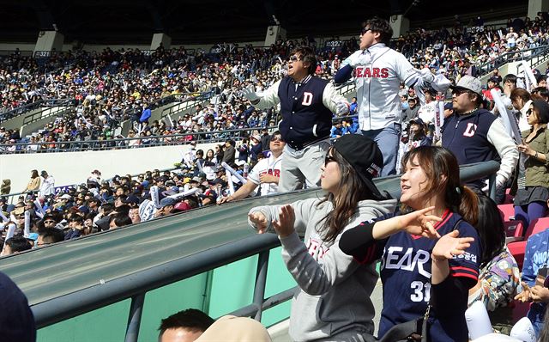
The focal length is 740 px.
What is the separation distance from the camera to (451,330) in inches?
89.6

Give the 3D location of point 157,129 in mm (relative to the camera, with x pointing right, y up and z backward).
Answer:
(-3853, 1369, -24203)

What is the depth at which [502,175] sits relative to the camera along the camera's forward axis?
4.66 metres

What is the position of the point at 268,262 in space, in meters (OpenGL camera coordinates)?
(-0.03, -0.40, -3.21)

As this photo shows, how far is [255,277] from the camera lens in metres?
3.21

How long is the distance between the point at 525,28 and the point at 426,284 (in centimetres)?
2135

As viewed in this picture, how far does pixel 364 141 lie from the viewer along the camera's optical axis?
2.75m

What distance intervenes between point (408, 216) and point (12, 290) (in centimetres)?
129

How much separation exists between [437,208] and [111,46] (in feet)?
127

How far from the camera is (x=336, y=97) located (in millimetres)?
5488

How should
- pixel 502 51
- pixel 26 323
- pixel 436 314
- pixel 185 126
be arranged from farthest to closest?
pixel 185 126 > pixel 502 51 > pixel 436 314 > pixel 26 323

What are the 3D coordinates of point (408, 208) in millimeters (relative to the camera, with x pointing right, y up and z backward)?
(507, -141, -2775)

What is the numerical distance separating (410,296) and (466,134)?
2.69 m

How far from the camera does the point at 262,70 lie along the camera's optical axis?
28312 millimetres

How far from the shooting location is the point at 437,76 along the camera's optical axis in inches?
225

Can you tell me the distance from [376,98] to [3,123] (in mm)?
27232

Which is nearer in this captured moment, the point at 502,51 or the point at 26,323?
the point at 26,323

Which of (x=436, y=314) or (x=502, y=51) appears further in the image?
(x=502, y=51)

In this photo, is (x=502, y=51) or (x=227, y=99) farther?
(x=227, y=99)

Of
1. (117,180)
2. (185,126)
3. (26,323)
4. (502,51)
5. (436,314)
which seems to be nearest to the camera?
(26,323)

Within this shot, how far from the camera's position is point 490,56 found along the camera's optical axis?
1906cm

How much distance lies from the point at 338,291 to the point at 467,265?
48 cm

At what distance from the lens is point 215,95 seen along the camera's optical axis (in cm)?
2614
